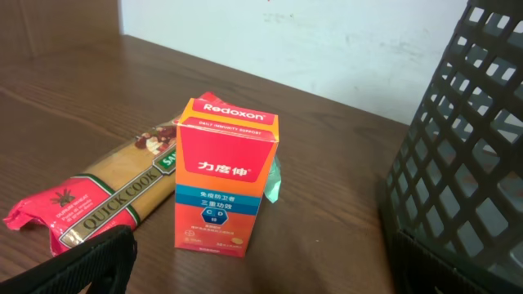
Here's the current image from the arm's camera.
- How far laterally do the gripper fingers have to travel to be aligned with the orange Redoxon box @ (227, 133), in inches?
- Best guess: 0.9 in to the left.
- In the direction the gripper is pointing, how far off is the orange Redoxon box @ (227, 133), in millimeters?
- Around 91 mm forward.
